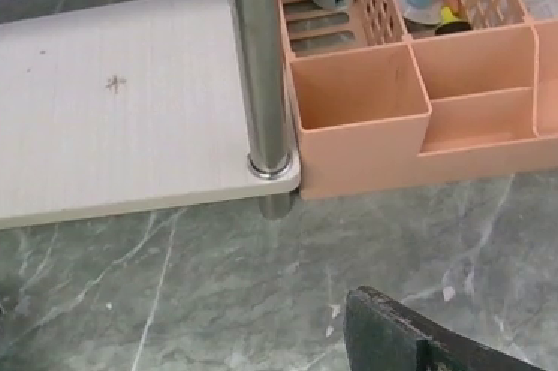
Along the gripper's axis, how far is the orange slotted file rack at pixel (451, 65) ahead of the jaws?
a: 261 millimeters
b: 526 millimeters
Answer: a
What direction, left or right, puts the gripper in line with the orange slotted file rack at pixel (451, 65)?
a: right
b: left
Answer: a
